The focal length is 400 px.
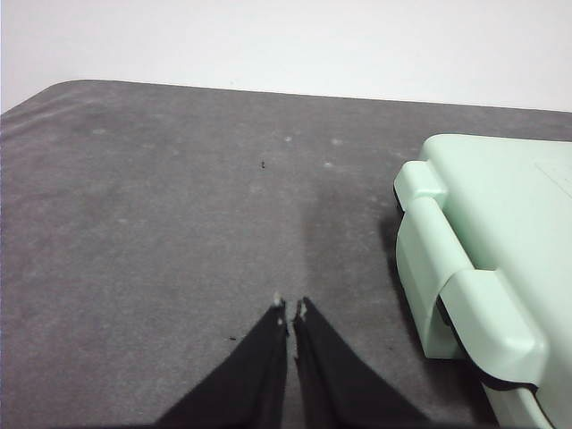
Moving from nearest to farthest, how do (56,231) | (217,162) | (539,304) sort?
(539,304) < (56,231) < (217,162)

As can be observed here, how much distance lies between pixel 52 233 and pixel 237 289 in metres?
0.161

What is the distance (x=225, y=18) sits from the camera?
62.2 cm

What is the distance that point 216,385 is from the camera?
0.077 metres

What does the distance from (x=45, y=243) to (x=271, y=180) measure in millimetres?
210

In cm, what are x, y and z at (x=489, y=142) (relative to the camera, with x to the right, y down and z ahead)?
(15.6, -5.7, 32.3)

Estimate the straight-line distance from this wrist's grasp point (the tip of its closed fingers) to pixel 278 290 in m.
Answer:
0.171

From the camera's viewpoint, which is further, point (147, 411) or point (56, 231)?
point (56, 231)

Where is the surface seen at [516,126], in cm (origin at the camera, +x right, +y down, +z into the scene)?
(34.0, -13.5, 62.3)

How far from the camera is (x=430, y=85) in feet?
2.250

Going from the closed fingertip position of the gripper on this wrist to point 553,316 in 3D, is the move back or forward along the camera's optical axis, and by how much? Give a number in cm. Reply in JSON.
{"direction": "forward", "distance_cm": 4.7}

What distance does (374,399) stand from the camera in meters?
0.071

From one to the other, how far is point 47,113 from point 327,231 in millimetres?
418

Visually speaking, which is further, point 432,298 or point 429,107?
point 429,107

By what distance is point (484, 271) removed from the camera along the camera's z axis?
0.203 meters

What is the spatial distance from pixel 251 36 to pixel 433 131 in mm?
314

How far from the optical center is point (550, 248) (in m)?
0.209

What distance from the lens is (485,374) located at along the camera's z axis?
6.96 inches

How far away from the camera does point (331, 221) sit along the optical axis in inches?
14.59

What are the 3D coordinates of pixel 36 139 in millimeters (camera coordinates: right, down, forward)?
(-293, -86, 466)

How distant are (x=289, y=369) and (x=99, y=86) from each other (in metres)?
0.582

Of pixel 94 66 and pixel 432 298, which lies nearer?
pixel 432 298

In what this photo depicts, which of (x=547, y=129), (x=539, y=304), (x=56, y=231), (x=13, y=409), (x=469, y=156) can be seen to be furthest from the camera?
(x=547, y=129)

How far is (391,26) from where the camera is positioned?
633 millimetres

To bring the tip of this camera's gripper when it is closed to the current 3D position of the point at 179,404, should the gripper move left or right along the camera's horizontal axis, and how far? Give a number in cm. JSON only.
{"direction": "left", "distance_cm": 2.1}

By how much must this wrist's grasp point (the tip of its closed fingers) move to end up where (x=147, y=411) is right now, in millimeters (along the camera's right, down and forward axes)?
(-76, 73, 89)

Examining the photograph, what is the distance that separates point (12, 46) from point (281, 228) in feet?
1.915
